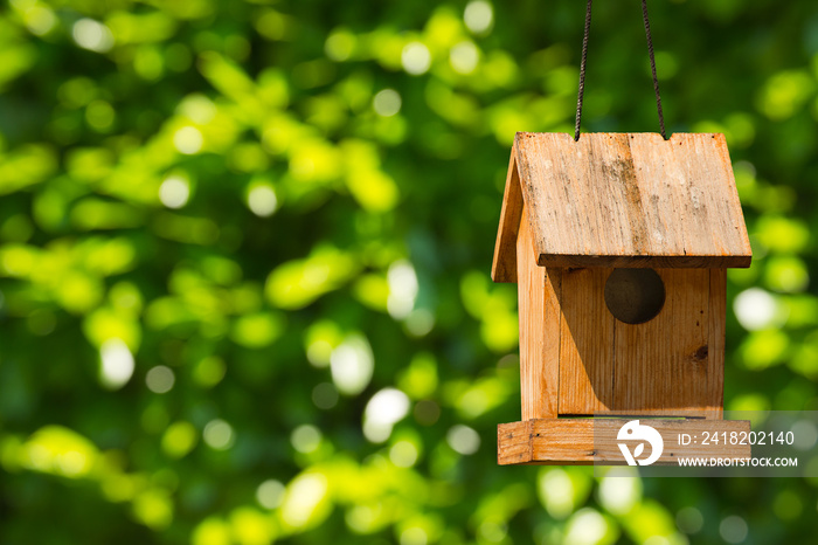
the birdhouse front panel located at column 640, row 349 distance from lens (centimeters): 82.8
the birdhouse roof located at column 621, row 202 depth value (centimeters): 79.7
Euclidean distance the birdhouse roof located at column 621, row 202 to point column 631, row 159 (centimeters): 3.7
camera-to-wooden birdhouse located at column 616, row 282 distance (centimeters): 86.5
